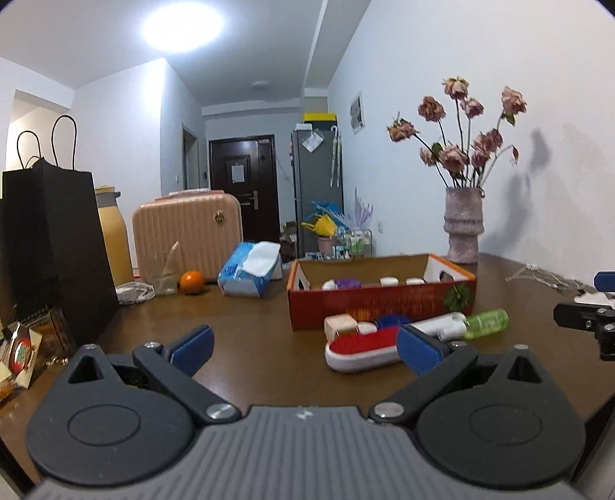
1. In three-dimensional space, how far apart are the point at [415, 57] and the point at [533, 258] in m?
~1.24 m.
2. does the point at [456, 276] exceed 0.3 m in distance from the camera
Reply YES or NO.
YES.
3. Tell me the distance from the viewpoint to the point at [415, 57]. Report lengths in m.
~1.24 m.
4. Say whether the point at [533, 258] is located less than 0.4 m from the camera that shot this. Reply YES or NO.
NO.
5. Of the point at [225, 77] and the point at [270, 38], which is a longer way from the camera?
The point at [225, 77].
